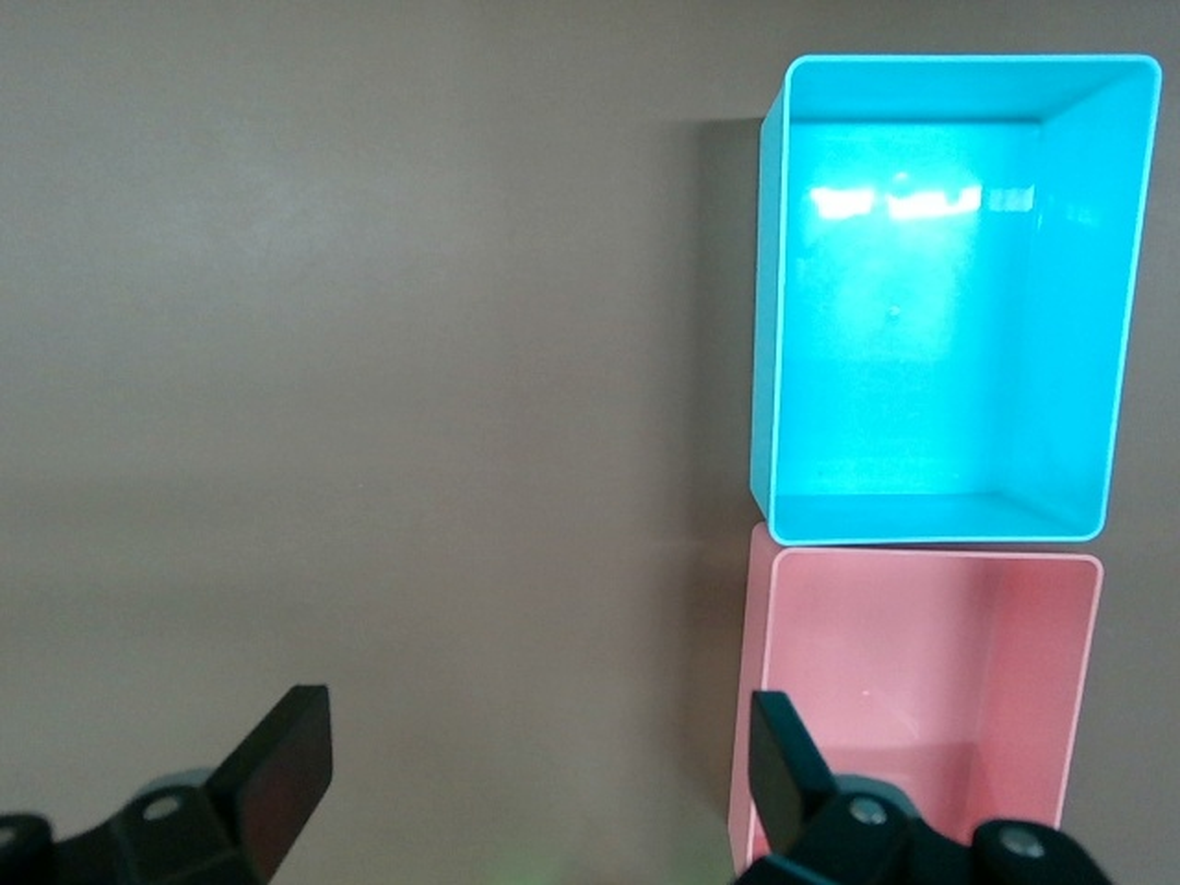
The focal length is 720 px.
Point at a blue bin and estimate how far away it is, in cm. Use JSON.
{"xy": [952, 201], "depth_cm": 55.2}
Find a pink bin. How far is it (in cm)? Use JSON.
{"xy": [928, 664], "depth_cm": 61.9}
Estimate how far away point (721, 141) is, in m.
0.543
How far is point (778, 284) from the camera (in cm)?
47.1
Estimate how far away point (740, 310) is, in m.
0.566
